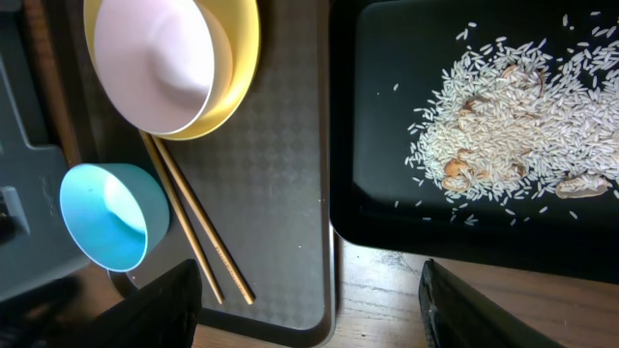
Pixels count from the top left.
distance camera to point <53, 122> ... 14.9 inches
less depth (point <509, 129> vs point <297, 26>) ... point <509, 129>
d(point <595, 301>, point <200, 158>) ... 13.8 inches
